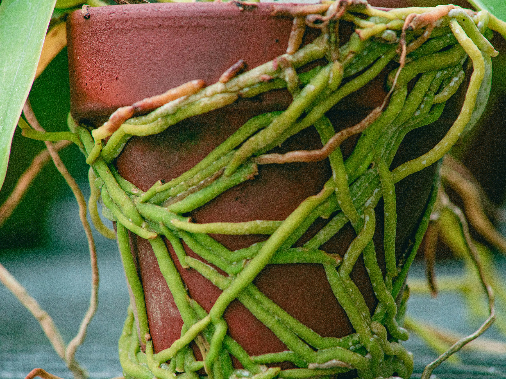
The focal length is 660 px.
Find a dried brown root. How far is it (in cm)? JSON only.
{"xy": [320, 151], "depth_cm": 20.8}
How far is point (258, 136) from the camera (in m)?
0.21
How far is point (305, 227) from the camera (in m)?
0.22
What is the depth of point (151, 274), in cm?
23.9
